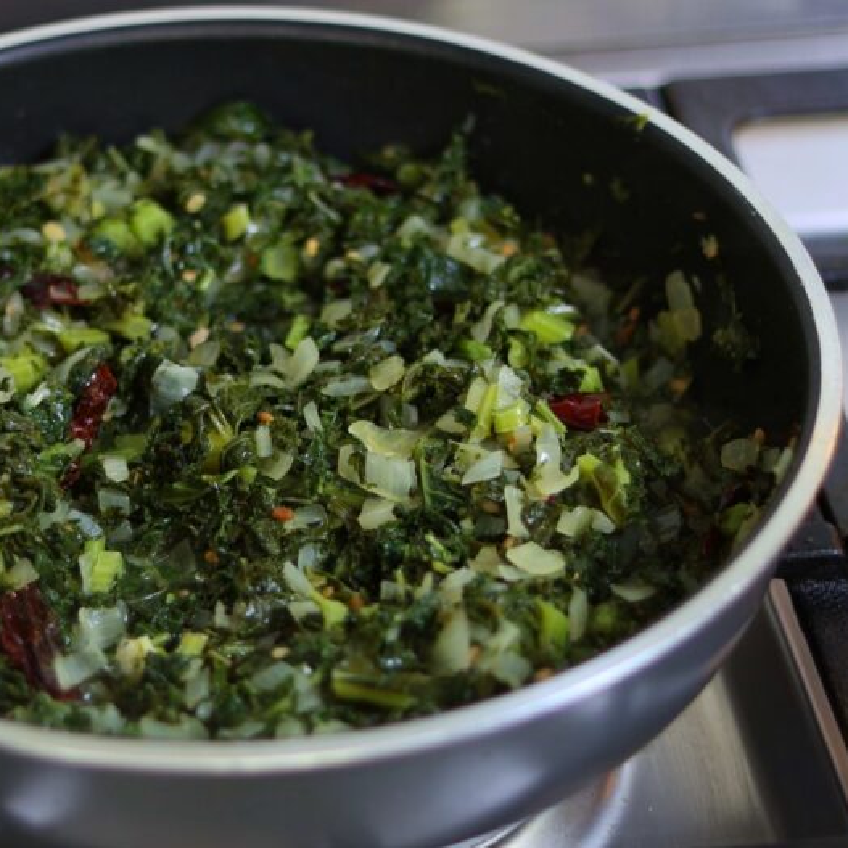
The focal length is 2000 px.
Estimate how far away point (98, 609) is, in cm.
39.8
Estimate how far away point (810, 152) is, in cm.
53.5
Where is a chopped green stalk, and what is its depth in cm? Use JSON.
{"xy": [369, 692], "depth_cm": 37.2}
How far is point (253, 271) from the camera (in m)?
0.475
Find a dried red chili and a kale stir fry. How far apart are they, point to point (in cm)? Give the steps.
Dried red chili: at (89, 414), depth ≈ 43.6 cm
Kale stir fry: at (219, 441), depth ≈ 41.9 cm
Gap across the image ≈ 2.9 cm
Depth gap = 43.6 - 41.9 = 1.7 cm
Total distance = √(gap across the image² + depth gap²) = √(2.9² + 1.7²) = 3.4 cm
